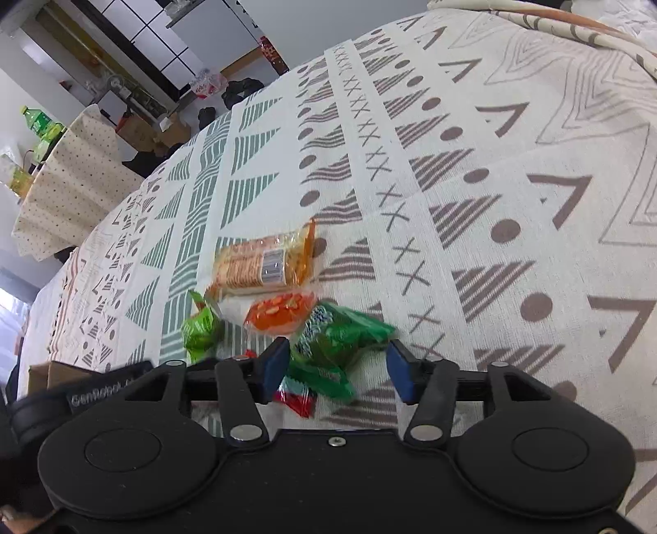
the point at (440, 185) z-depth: 18.9cm
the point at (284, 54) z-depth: 114.2cm
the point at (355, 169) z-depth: 23.5cm
